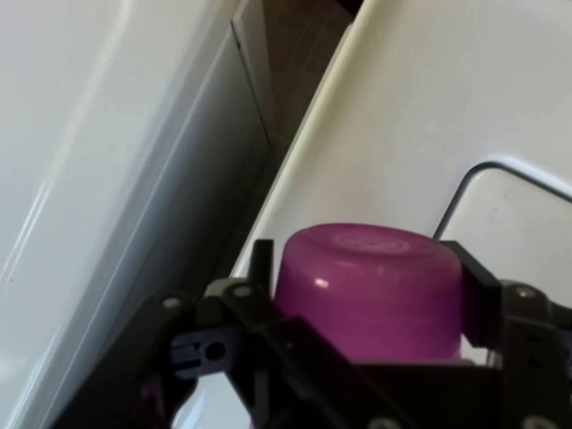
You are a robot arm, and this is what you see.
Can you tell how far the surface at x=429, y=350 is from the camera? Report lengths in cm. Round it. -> 12 cm.
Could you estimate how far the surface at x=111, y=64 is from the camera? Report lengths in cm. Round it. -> 21 cm.
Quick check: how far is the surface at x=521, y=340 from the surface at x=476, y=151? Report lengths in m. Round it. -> 0.15 m.
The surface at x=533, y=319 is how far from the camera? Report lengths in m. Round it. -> 0.11 m.
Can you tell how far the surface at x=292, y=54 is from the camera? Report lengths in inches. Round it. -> 44 in.
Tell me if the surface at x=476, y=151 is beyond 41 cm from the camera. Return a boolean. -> False
